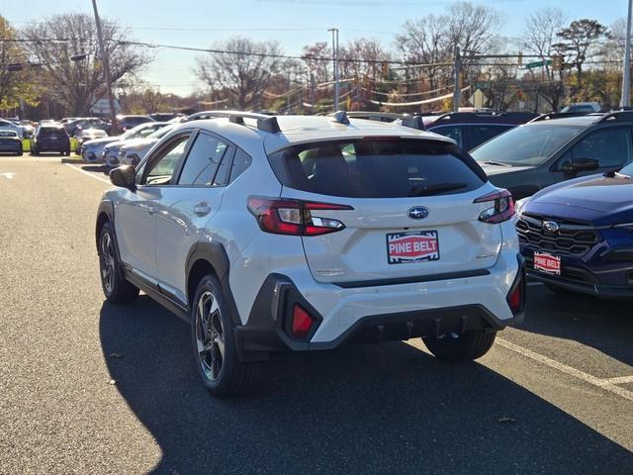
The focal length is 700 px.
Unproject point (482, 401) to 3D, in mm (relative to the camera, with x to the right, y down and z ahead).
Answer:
(1000, 988, 4207)

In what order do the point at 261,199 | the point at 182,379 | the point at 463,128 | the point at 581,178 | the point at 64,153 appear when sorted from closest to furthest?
the point at 261,199 < the point at 182,379 < the point at 581,178 < the point at 463,128 < the point at 64,153

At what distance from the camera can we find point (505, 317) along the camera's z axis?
4.14 meters

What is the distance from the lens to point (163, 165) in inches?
222

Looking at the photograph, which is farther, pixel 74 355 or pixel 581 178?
pixel 581 178

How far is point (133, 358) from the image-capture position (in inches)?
197

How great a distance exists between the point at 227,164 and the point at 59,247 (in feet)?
18.8

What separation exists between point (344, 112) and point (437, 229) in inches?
52.4

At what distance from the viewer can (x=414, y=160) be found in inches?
165

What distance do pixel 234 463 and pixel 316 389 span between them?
1.06m

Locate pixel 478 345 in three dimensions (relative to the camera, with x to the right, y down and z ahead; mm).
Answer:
(1096, 734, 4727)

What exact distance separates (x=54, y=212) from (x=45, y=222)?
1316 mm

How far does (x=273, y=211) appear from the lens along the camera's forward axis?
3.74 meters

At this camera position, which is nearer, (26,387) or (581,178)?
(26,387)

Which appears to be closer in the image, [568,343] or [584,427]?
[584,427]

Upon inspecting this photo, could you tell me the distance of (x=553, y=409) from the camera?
13.4ft

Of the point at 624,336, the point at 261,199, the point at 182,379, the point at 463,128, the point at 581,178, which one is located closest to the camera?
the point at 261,199

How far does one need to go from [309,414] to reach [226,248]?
1070 mm

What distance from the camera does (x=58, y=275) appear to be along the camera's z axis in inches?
301

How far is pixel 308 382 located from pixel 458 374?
1017 mm

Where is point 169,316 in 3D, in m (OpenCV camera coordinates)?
(-1.30, 0.70, 6.17)

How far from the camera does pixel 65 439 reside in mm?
3688

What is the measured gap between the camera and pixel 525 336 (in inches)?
217
